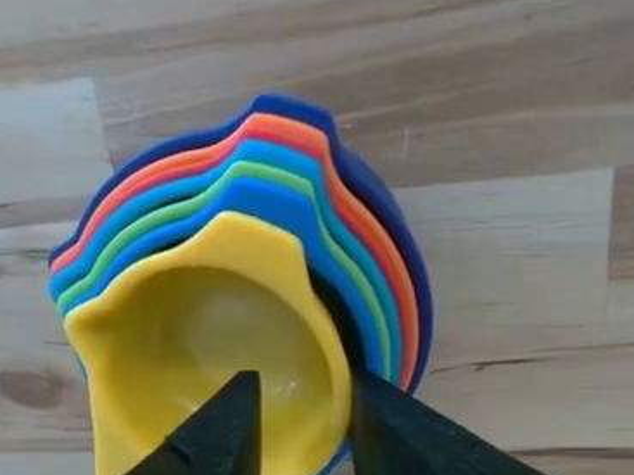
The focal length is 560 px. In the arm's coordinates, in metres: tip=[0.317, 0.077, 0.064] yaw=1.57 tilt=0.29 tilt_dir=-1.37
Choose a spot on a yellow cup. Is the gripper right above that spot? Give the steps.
Yellow cup: pixel (209, 313)
Where the gripper would land: (317, 374)
Gap right in the picture ~ -0.025 m
Gap up in the picture ~ 0.009 m
Picture right, in the arm's axes = (cos(yaw), sin(yaw)) = (cos(1.57), sin(1.57)) = (0.001, 1.000)
Picture up, in the arm's axes = (-sin(yaw), cos(yaw)) = (-1.000, 0.001)
Move = gap right * picture right + gap up * picture up = -0.025 * (0.001, 1.000) + 0.009 * (-1.000, 0.001) = (-0.009, -0.025) m
Goal = tip + move = (0.317, 0.077) + (-0.009, -0.025) = (0.308, 0.052) m
Length of the move = sqrt((-0.009)**2 + (-0.025)**2) = 0.027 m
Lined up (within 0.02 m)? 0.027 >= 0.02, so no
